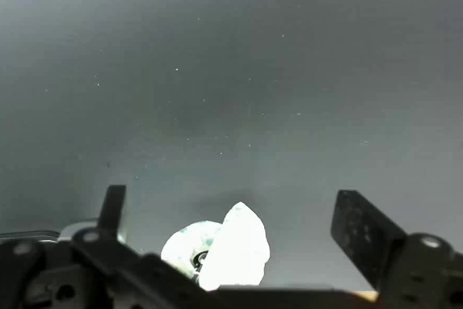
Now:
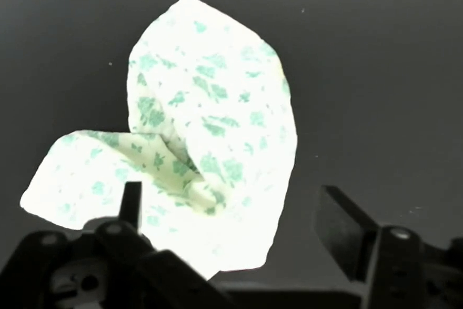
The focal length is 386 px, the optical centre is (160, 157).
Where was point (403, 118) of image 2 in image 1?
[350, 90]
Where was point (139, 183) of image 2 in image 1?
moved
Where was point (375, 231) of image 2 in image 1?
on the gripper
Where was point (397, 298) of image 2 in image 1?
on the gripper
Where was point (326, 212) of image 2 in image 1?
on the gripper
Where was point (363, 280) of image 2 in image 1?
on the gripper
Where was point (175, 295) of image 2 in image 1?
on the gripper
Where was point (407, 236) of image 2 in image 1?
on the gripper
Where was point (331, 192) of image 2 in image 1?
on the gripper
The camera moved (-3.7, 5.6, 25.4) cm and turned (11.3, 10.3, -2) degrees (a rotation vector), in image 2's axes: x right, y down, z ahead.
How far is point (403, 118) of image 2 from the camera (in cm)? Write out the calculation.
Match in image 1: (350, 90)
Lens distortion: small
Corrected for the turn = (350, 90) rotated by (-11.3, -10.3, 2) degrees = (269, 174)
Disparity in x = 269 - 403 = -134 px
Pixels from centre = 269 - 160 = 109 px
Depth = (focal length * move right - pixels from centre * move ahead) / disparity = (386 * (-3.7) - 109 * 25.4) / (-134) = (-1428.2 - 2768.6) / (-134) = -4196.8 / (-134) = 31.3 cm
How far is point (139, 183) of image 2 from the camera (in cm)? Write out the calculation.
Match in image 1: it moved, so can't triangulate
Depth by eye ≈ 15.6 cm
